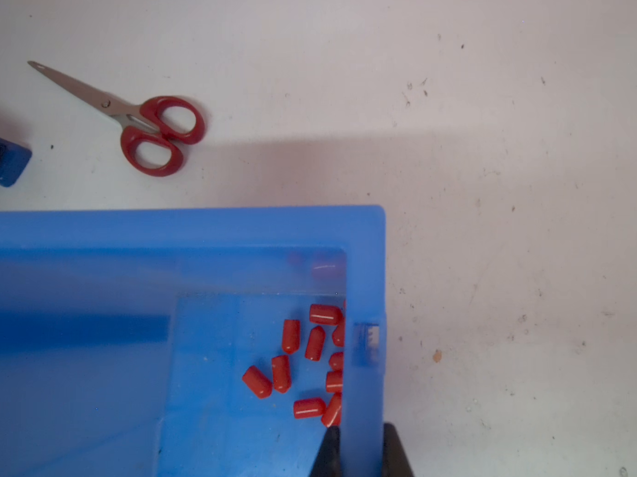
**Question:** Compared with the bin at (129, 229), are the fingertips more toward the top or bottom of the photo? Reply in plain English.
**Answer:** The fingertips are nearer the bottom of the photo than the bin at (129, 229).

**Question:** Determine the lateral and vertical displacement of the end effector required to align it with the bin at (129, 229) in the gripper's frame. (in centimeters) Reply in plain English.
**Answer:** The in-plane displacement from the gripper axis to the bin at (129, 229) amounts to 8.1 centimeters left and 5.1 centimeters up.

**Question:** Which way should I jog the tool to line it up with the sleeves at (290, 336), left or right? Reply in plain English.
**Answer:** To reach the sleeves at (290, 336), the hand has to go left.

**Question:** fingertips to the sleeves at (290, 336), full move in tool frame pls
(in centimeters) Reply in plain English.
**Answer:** In the gripper frame, the offset from the fingertips to the sleeves at (290, 336) is 4.9 centimeters left, 4.0 centimeters down and 9.8 centimeters forward.

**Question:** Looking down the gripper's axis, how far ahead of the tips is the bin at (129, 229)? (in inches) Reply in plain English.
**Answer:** The approach depth from the fingertips to the bin at (129, 229) is about 1.4 inches.

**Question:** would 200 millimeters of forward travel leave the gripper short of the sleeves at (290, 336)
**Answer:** no

